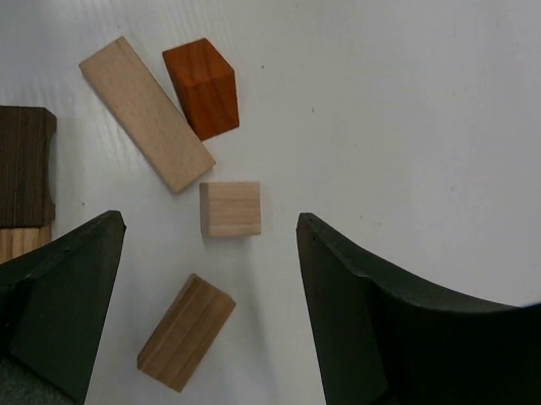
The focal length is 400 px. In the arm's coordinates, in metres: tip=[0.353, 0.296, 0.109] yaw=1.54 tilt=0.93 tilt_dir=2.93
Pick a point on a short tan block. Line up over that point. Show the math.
Short tan block: at (229, 203)
Where the gripper would land: (178, 208)
Offset right in the image ≈ 0.025 m
Offset up in the image ≈ 0.005 m
Image right, in the arm's axes = (cos(yaw), sin(yaw)) = (cos(1.54), sin(1.54)) = (0.031, 1.000)
Image up, in the arm's axes = (-sin(yaw), cos(yaw)) = (-1.000, 0.031)
Move = offset right × image right + offset up × image up = 0.025 × (0.031, 1.000) + 0.005 × (-1.000, 0.031) = (-0.004, 0.025) m
Goal = tip + move = (0.353, 0.296) + (-0.004, 0.025) = (0.349, 0.321) m
Distance to move = √((-0.004)² + 0.025²) = 0.025 m
Lined up before the move (within 0.02 m)? 0.025 ≥ 0.02, so no
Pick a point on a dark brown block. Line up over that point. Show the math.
Dark brown block: at (16, 132)
Where the gripper would land: (178, 208)
Offset right in the image ≈ -0.083 m
Offset up in the image ≈ 0.038 m
Image right, in the arm's axes = (cos(yaw), sin(yaw)) = (cos(1.54), sin(1.54)) = (0.031, 1.000)
Image up, in the arm's axes = (-sin(yaw), cos(yaw)) = (-1.000, 0.031)
Move = offset right × image right + offset up × image up = -0.083 × (0.031, 1.000) + 0.038 × (-1.000, 0.031) = (-0.041, -0.082) m
Goal = tip + move = (0.353, 0.296) + (-0.041, -0.082) = (0.312, 0.214) m
Distance to move = √((-0.041)² + (-0.082)²) = 0.092 m
Lined up before the move (within 0.02 m)? 0.092 ≥ 0.02, so no
